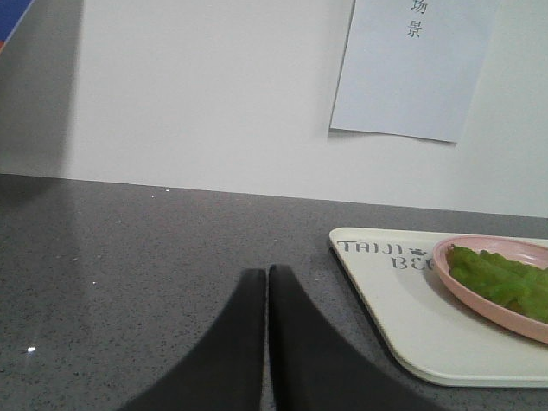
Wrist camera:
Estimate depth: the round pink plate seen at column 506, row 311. 360 mm
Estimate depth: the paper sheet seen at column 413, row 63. 640 mm
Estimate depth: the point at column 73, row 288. 368 mm
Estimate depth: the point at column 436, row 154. 695 mm
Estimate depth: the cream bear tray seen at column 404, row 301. 410 mm
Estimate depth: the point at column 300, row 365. 72 mm
